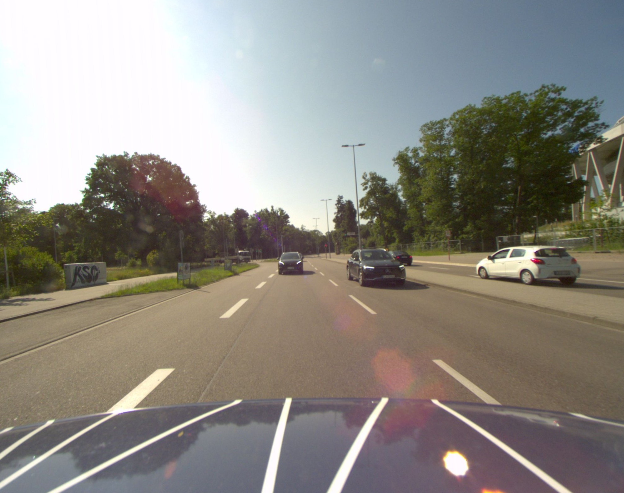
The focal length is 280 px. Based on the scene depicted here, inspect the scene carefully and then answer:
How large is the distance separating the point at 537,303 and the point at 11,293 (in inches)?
790

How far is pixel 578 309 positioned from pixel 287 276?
15.1 meters

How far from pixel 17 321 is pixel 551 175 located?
62148 millimetres

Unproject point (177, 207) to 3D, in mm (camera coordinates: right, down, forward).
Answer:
(-23242, -6698, 47236)

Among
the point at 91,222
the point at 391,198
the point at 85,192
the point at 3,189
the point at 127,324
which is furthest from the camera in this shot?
the point at 391,198

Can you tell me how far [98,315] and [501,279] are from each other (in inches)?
601

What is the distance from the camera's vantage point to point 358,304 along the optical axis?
8.89 m

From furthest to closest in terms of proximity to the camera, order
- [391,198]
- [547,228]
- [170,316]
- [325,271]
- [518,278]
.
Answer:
1. [547,228]
2. [391,198]
3. [325,271]
4. [518,278]
5. [170,316]

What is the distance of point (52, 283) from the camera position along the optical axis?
14.4 m

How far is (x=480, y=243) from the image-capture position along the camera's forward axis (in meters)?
43.4

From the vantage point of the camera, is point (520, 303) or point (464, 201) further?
point (464, 201)

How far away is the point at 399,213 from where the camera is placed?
6853 centimetres

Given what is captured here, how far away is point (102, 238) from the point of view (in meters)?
42.4

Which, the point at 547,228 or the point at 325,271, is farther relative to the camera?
the point at 547,228

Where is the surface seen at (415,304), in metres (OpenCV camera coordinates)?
(3.08, 1.75, 8.82)

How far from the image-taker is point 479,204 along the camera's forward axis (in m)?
47.0

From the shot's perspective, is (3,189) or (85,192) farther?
(85,192)

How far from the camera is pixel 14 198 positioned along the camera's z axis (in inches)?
563

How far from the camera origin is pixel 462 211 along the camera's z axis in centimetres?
4764

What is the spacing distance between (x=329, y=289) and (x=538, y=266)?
7.61 metres

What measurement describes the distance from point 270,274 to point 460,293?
15523mm

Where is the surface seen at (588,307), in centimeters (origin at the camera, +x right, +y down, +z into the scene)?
(651, 145, 728)

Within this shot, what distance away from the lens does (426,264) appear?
28.4m
